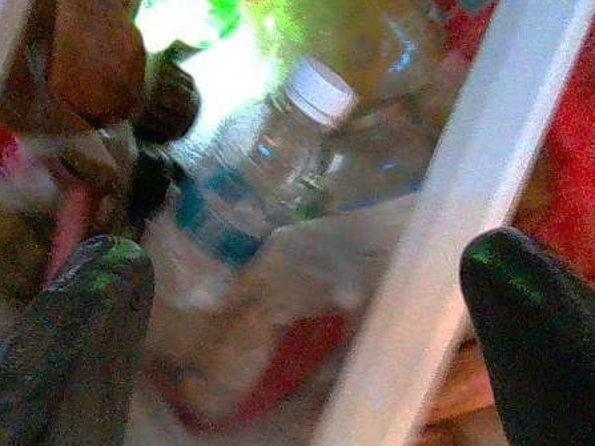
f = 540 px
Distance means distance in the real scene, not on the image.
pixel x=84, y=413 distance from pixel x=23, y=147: 0.370 metres
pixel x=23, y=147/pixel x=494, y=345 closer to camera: pixel x=494, y=345
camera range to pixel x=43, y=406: 0.058 metres
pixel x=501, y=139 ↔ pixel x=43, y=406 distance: 0.181 metres
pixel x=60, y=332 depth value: 0.067 metres
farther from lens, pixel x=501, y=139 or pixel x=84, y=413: pixel x=501, y=139
